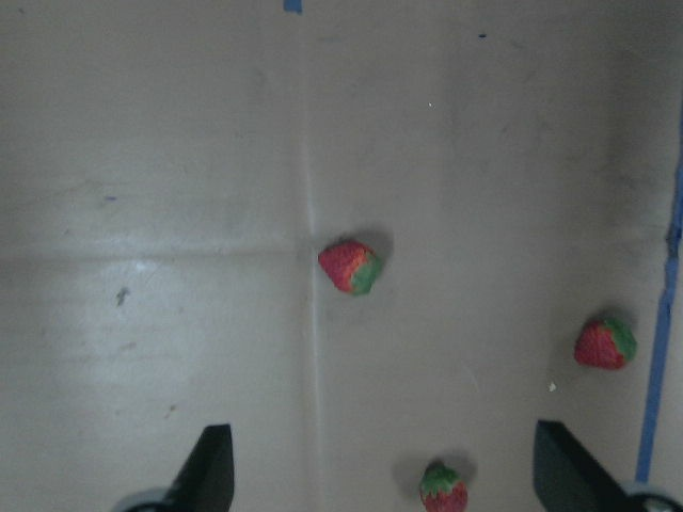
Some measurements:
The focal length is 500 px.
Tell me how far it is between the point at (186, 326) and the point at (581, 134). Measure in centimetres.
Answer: 27.3 cm
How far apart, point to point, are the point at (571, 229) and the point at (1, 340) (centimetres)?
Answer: 37.1 cm
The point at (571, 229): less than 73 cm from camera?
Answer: yes
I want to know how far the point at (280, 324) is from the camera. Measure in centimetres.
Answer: 32.3 cm
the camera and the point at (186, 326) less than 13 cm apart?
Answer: no
